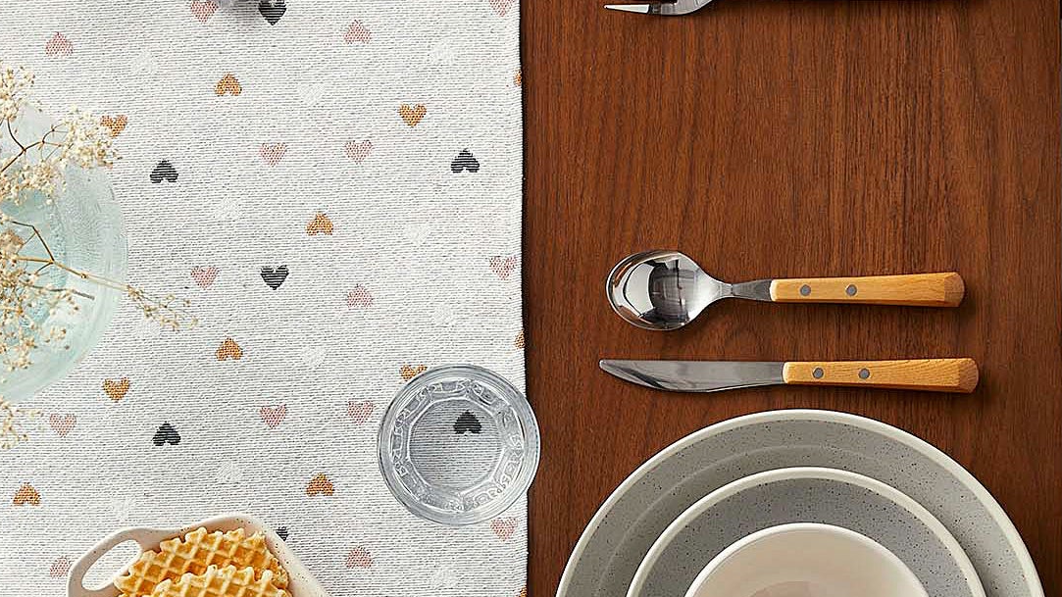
- Depth reading at the butter knife located at (796, 373) (m)? Leave out the unit.
= 1.185
- The spoon located at (694, 291), length end to end (m)? Leave out the unit.
= 0.193
